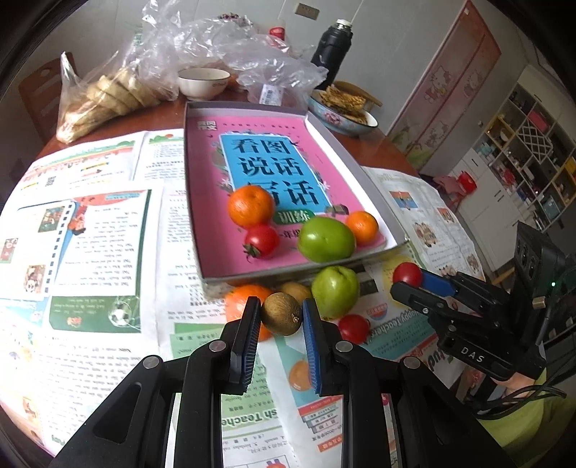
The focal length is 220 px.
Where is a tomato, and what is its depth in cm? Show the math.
Location: (262, 240)
Opposite edges: (243, 244), (279, 238)
Apparent size = √((279 - 243)² + (244 - 238)²) = 36 px
True size ≈ 3.0 cm
Distance = focal length × true size / apparent size = 220 × 3.0 / 36 = 18.3 cm
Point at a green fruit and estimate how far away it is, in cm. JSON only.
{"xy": [326, 239], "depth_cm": 18.1}
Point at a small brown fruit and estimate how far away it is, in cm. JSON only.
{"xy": [281, 314], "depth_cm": 11.3}
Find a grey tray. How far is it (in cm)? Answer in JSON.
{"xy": [360, 174], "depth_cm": 28.7}
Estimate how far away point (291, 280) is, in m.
0.184
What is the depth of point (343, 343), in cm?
8.0
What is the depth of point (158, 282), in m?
0.165
